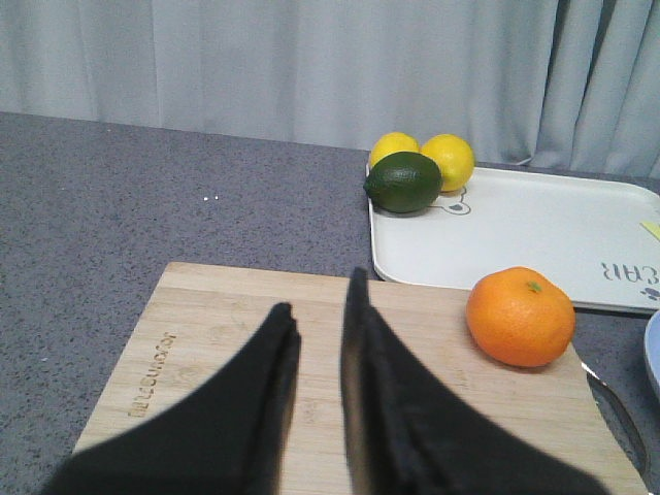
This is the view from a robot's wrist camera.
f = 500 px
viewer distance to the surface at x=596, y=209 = 62.4 centimeters
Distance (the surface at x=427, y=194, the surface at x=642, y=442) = 29.0 centimeters
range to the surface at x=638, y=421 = 35.9 centimeters
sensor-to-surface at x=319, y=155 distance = 69.4 centimeters
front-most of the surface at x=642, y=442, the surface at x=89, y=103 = The surface at x=642, y=442
